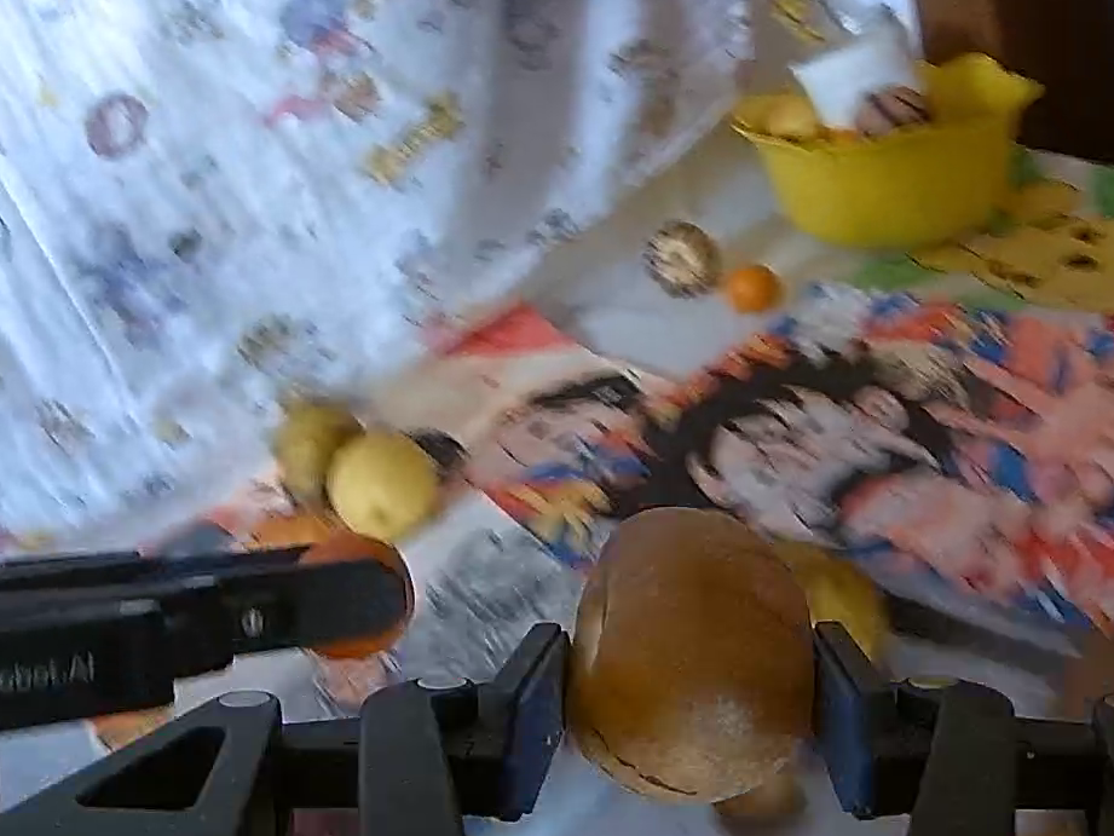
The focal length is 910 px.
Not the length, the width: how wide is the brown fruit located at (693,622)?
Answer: 33mm
